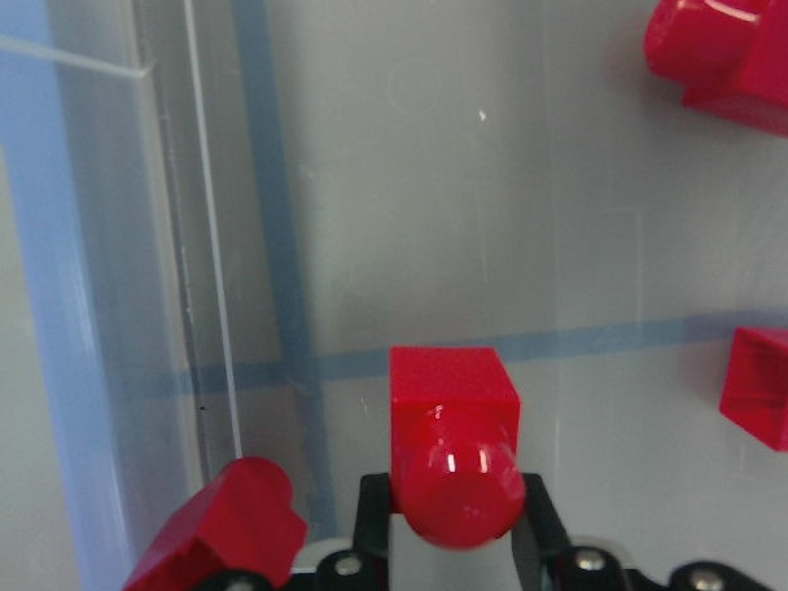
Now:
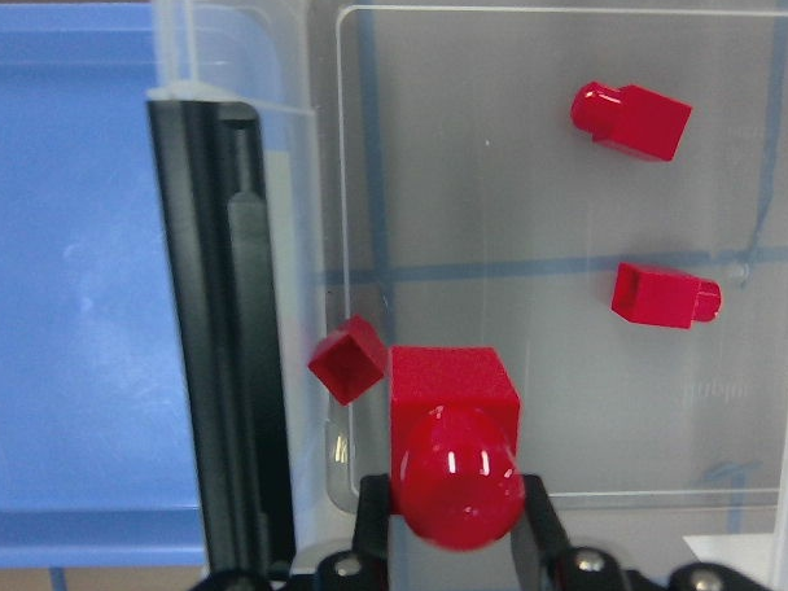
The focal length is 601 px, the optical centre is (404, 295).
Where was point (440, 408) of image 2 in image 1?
moved
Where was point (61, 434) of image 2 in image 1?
out of view
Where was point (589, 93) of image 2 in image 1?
[686, 3]
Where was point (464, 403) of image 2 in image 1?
moved
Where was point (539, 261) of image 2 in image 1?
[588, 331]
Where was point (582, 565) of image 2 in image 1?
on the gripper
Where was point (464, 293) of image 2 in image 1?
hidden
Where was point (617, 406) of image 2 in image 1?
hidden
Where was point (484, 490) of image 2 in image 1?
moved
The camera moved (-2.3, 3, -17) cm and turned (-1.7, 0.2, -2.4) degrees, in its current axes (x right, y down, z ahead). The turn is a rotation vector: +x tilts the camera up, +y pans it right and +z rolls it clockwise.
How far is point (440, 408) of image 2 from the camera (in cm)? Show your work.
Match in image 1: it moved, so can't triangulate
Estimated depth ≈ 14.6 cm
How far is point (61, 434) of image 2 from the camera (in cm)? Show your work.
Match in image 1: out of view, so can't triangulate
Estimated depth ≈ 38.7 cm
